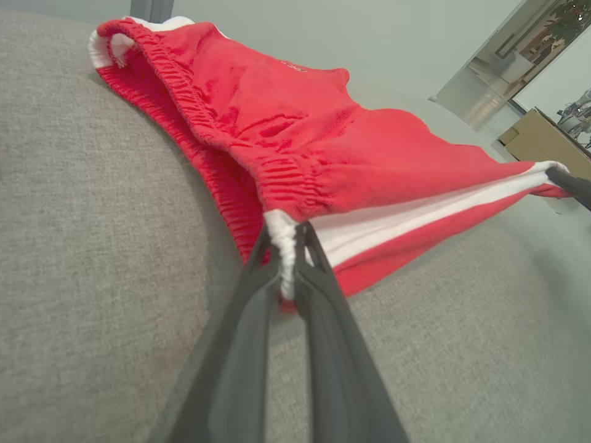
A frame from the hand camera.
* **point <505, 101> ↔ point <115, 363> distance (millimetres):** 4482
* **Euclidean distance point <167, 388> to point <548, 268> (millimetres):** 379
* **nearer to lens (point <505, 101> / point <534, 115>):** point <534, 115>
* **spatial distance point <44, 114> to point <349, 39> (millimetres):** 747
